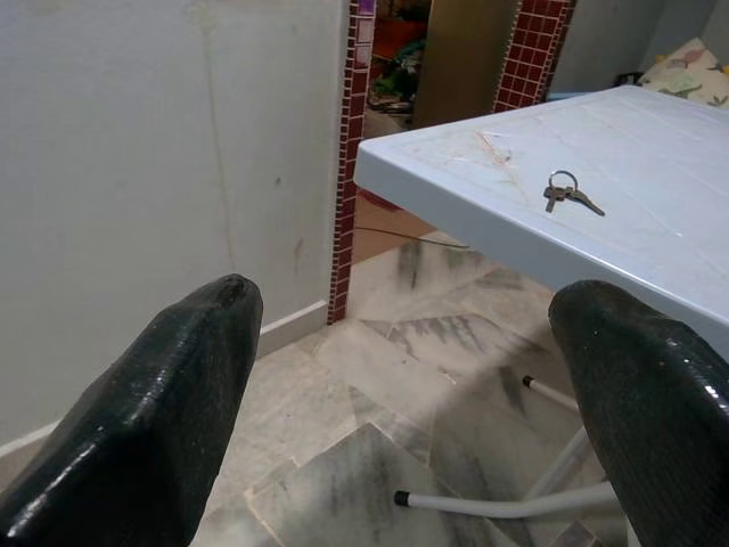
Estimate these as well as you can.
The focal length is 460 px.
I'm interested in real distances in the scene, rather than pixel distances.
- the spot at [308, 382] ↔ the spot at [294, 506] distance: 31 centimetres
- table (x, y): [478, 194]
